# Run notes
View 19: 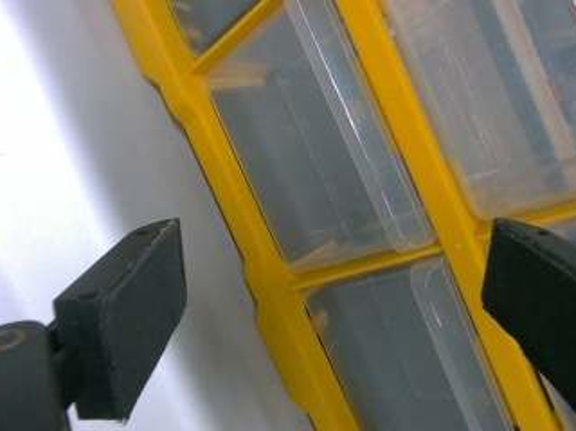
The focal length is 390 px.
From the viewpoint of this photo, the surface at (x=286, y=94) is 6.9 in away.
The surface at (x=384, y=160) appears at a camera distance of 5.9 in.
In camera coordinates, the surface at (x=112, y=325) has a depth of 2.7 in.
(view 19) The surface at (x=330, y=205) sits 7.0 in from the camera.
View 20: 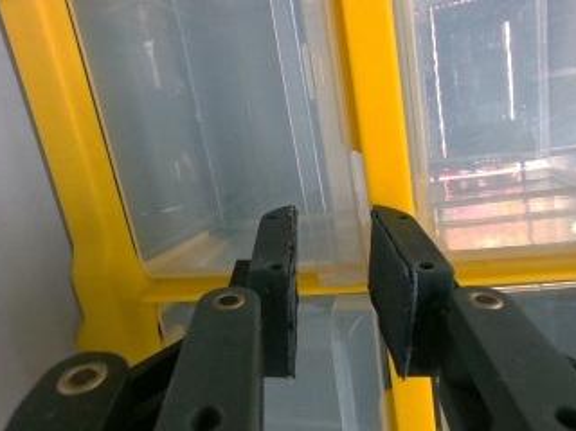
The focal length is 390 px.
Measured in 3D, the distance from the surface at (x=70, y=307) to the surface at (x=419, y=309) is 4.8 in.
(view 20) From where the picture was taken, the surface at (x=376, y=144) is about 3.9 in away.
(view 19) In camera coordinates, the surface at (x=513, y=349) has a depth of 5.5 in.
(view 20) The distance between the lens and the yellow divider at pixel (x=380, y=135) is 4.0 in.
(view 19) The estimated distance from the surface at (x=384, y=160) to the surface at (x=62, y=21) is 6.3 in.
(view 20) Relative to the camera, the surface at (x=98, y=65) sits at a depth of 4.9 in.
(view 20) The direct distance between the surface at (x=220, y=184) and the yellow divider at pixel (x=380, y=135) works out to 1.8 in.
